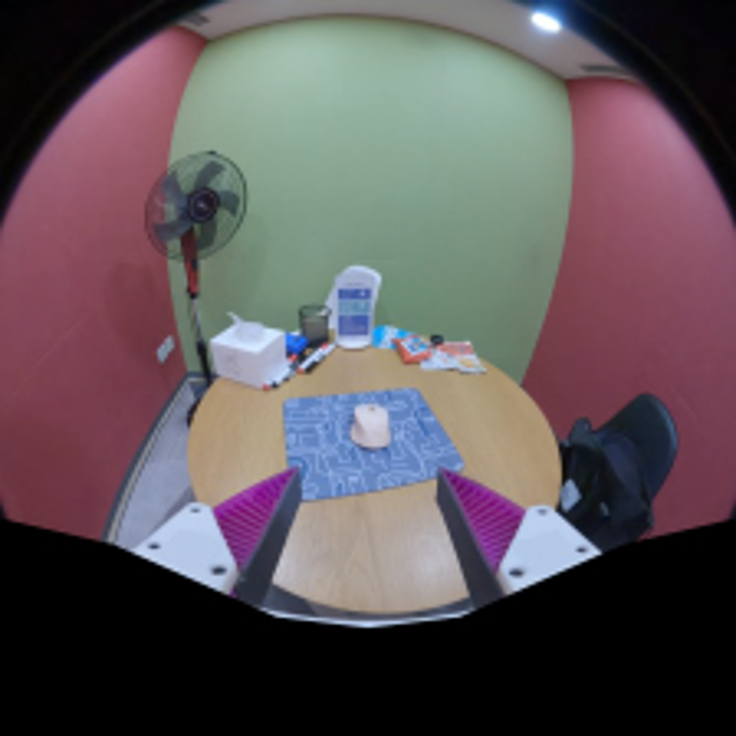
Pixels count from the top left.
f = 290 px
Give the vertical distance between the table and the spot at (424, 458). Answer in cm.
0.0 cm
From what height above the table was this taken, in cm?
38.7 cm
